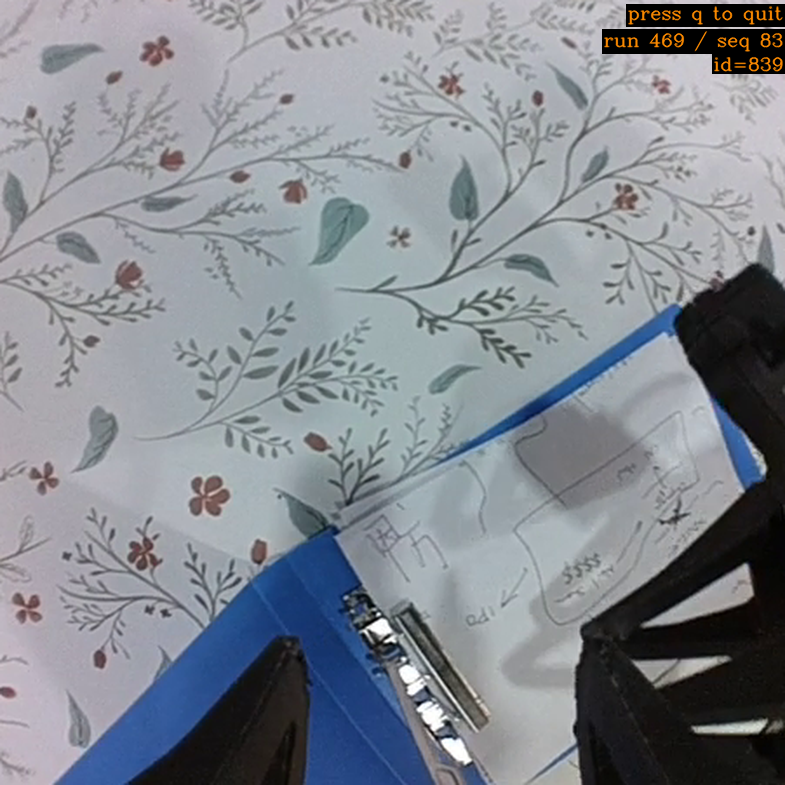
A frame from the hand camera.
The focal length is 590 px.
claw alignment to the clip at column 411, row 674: left 1.2cm, down 11.8cm
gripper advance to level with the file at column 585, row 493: 14.7cm
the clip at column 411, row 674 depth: 21.7cm
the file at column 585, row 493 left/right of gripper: right
